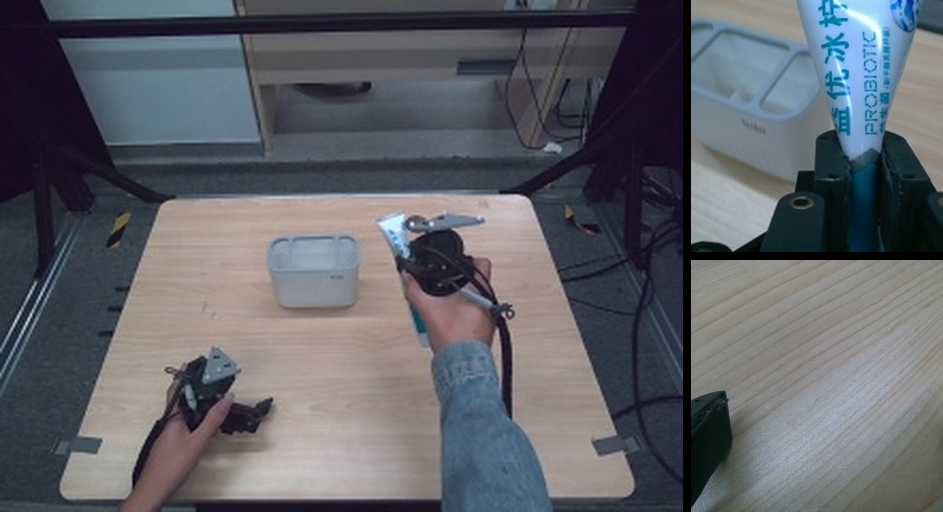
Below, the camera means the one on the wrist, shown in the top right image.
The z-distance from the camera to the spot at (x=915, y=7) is 8 cm.
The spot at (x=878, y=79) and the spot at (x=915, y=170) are 3 cm apart.
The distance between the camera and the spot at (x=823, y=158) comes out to 9 cm.
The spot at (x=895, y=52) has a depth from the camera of 8 cm.
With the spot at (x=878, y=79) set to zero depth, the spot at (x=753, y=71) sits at 21 cm.
